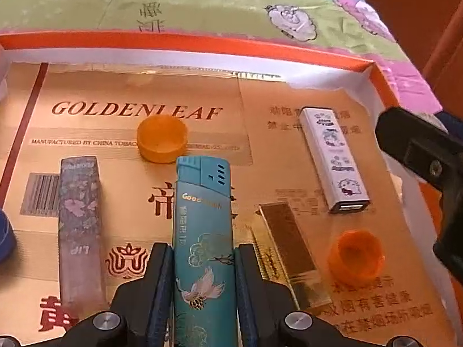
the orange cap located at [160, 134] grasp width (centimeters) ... 2.9
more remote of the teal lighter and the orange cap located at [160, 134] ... orange cap
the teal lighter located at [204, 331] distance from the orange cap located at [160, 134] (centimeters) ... 12.5
